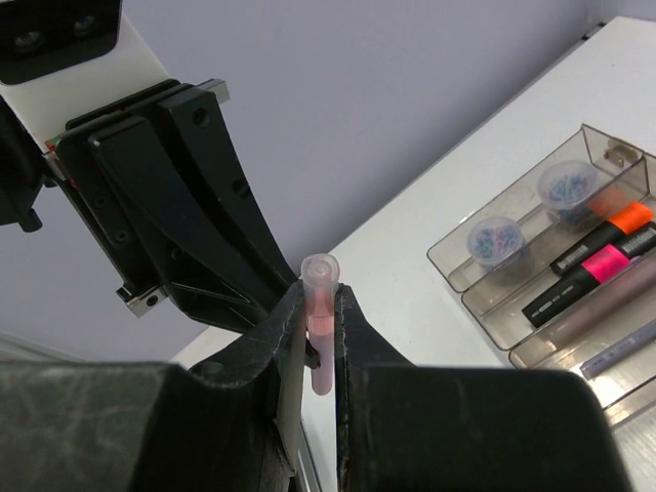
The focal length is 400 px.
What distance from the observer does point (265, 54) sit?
0.514 meters

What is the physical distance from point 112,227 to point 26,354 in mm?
608

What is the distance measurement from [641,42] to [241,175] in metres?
0.624

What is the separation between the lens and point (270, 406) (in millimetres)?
71

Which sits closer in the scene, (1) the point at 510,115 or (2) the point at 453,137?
(1) the point at 510,115

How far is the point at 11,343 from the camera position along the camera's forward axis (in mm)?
598

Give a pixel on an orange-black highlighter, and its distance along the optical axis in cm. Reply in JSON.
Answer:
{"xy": [604, 227], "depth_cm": 41.8}

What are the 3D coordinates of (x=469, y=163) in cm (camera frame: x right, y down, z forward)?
(20.0, -12.0, 60.1)

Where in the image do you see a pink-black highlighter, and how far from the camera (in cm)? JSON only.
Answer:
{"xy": [588, 272], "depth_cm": 38.7}

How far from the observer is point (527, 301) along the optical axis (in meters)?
0.439

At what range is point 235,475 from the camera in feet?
0.197

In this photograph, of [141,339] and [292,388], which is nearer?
[292,388]

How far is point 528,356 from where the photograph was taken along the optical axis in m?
0.407

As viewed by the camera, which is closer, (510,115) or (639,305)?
(639,305)

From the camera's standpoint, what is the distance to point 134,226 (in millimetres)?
169

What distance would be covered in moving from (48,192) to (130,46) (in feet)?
1.499

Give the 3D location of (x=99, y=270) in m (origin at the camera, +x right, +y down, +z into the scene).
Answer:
(-0.357, 0.039, 0.604)

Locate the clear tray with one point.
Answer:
(451, 246)

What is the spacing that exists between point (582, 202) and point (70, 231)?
2.101 ft

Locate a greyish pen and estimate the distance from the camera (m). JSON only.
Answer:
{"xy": [621, 345], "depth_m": 0.358}

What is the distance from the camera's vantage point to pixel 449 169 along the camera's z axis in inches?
24.40
